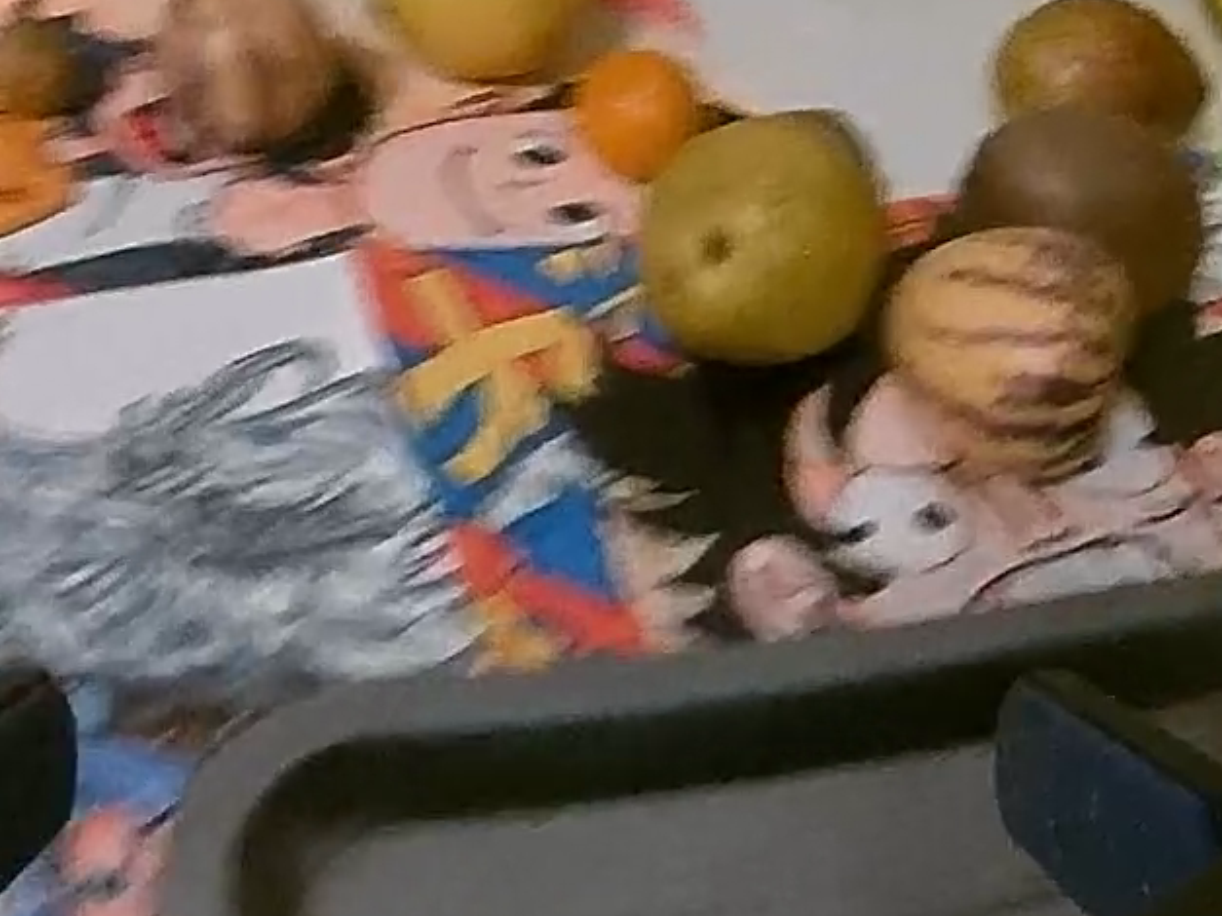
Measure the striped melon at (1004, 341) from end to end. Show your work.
Actual size ~ 5.0 cm
Edge pixels: (975, 464), (1032, 228)
Size in pixels = sqrt((1032 - 975)**2 + (464 - 228)**2) = 243 px
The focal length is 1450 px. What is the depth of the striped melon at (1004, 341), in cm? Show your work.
Depth = focal length * actual size / size in pixels = 1450 * 5.0 / 243 = 29.8 cm
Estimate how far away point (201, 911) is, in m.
0.20
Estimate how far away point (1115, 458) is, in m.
0.30
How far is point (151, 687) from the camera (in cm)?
24.0
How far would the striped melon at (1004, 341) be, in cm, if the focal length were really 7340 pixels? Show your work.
Depth = focal length * actual size / size in pixels = 7340 * 5.0 / 243 = 151.0 cm
